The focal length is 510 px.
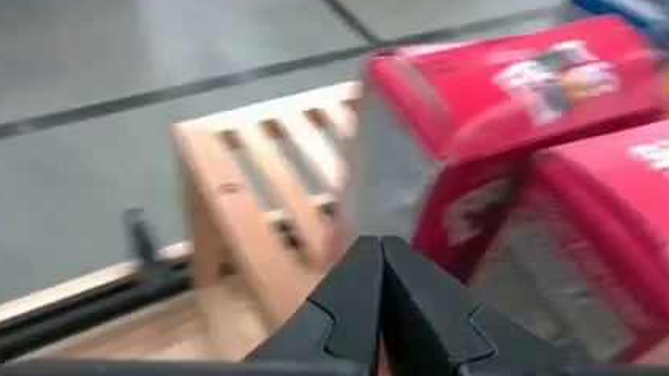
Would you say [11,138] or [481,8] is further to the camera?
[481,8]

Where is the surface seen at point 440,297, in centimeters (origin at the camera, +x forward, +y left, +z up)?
(7.6, -1.6, -1.6)

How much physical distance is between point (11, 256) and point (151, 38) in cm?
112.7

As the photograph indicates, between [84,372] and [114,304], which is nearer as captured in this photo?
[84,372]

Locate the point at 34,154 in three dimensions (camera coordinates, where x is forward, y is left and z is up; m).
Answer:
(1.596, 0.941, 0.107)

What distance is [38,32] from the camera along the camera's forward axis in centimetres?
205.0

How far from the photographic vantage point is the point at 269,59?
2.12 metres

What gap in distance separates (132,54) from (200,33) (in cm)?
31.1

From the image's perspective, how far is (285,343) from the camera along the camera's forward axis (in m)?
0.06

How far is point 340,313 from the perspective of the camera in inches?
2.75

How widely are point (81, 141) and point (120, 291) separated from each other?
4.828ft

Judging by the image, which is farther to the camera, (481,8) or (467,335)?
(481,8)

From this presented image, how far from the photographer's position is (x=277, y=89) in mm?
1979

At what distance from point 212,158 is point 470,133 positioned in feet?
0.57

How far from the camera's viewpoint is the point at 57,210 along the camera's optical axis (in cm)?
145.1

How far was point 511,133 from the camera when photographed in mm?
123

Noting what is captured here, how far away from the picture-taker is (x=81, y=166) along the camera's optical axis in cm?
158.0

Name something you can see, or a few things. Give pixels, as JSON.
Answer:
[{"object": "red boxes", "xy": [573, 87]}]
